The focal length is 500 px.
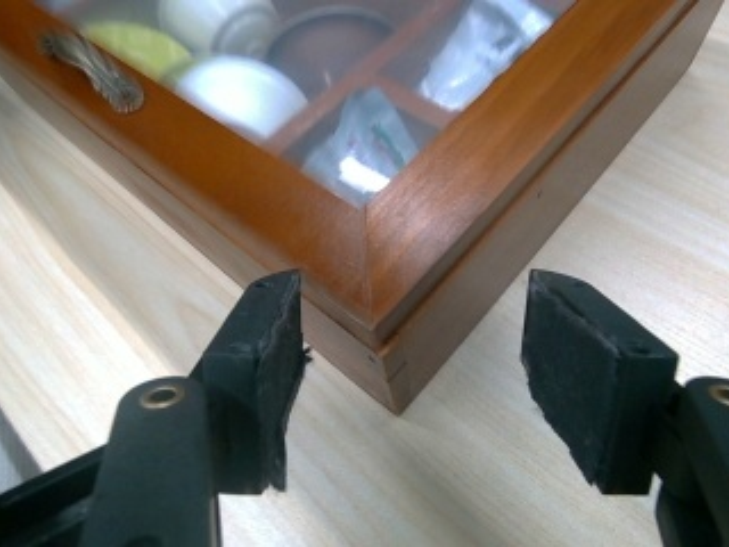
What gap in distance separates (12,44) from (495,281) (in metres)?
0.184

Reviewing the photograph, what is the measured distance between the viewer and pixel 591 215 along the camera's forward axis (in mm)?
177

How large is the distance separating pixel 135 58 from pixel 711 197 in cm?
22.5

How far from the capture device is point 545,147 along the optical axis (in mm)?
116

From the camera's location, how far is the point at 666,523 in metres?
0.065

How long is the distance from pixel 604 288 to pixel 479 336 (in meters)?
0.045

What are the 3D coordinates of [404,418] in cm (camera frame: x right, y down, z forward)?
(1.2, 4.4, 14.9)

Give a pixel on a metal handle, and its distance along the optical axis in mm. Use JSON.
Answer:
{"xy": [94, 69], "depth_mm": 150}

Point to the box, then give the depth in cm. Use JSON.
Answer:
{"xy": [265, 194], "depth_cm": 11.8}

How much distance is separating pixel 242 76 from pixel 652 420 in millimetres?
146

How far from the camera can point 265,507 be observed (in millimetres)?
141

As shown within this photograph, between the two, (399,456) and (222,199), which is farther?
(399,456)

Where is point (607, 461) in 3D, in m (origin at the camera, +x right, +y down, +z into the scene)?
(0.036, 0.028, 0.072)

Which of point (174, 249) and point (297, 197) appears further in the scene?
point (174, 249)

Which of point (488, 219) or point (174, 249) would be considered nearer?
point (488, 219)

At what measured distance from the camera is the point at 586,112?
0.127m

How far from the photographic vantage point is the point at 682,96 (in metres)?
0.201

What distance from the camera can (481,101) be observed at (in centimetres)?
12.4

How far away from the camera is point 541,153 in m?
0.117
